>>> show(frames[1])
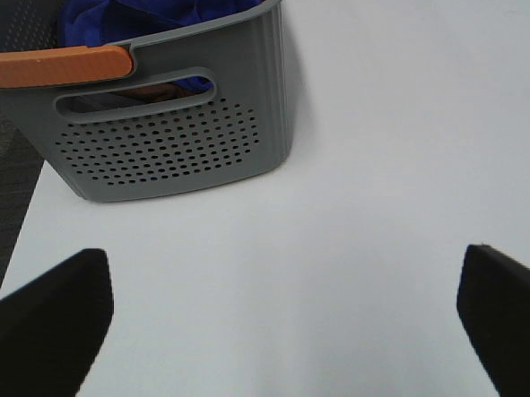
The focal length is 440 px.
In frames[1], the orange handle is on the left.
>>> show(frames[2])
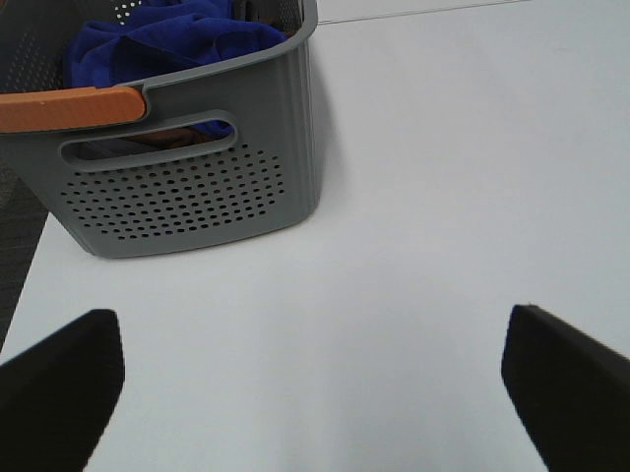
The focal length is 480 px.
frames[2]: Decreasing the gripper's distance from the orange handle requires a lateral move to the left.
